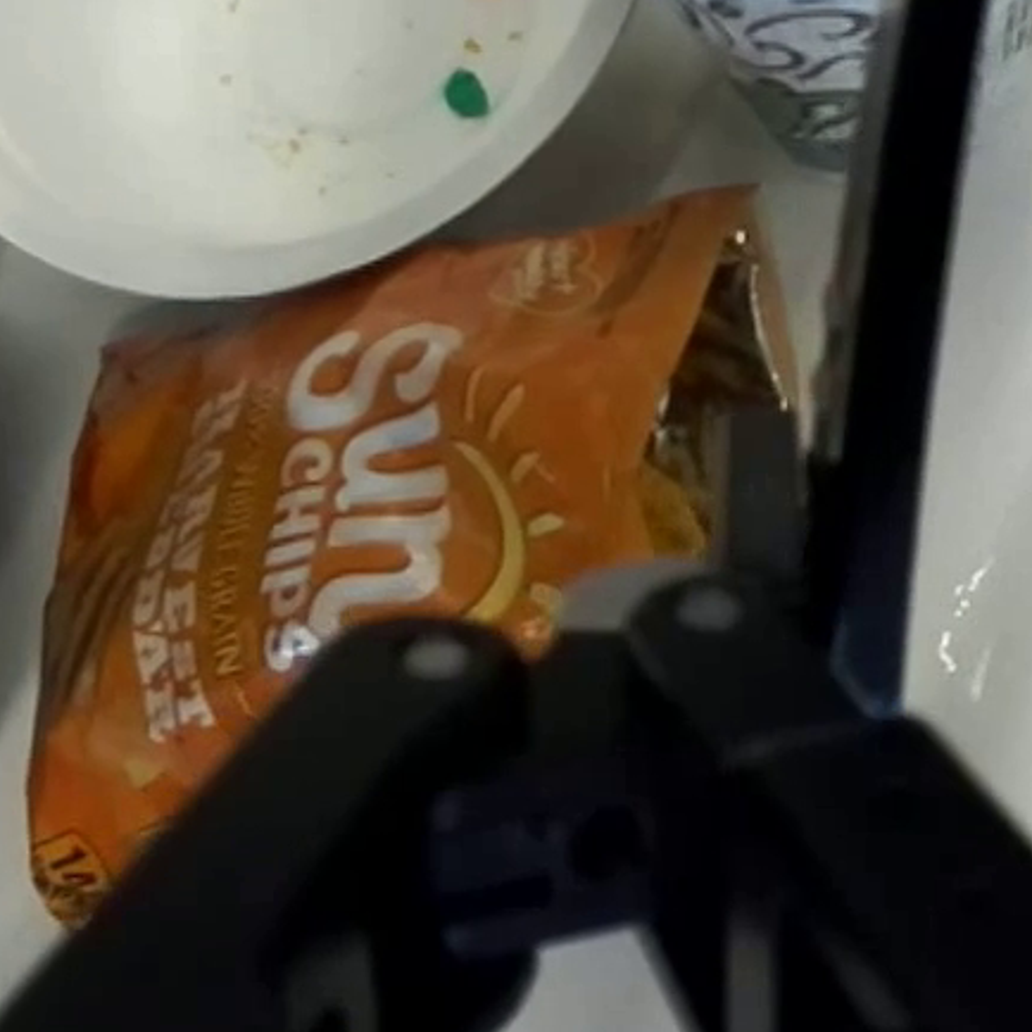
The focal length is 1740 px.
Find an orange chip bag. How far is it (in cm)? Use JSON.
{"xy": [407, 450], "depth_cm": 27.1}
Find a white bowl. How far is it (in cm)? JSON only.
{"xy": [165, 70], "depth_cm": 38.2}
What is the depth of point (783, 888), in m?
0.096
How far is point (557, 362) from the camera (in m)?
0.263
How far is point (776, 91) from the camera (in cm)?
29.6
